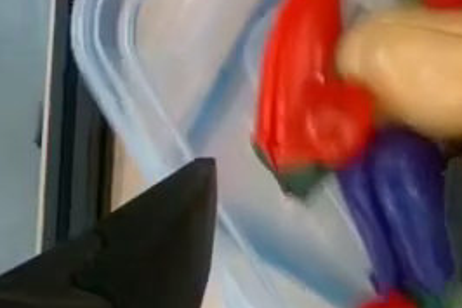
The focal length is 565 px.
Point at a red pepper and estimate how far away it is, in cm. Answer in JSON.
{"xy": [304, 72], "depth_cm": 17.5}
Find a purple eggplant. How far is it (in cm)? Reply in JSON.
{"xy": [403, 202], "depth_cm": 16.2}
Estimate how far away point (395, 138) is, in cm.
16.4
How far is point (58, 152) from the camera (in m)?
0.227
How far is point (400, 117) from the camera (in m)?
0.160
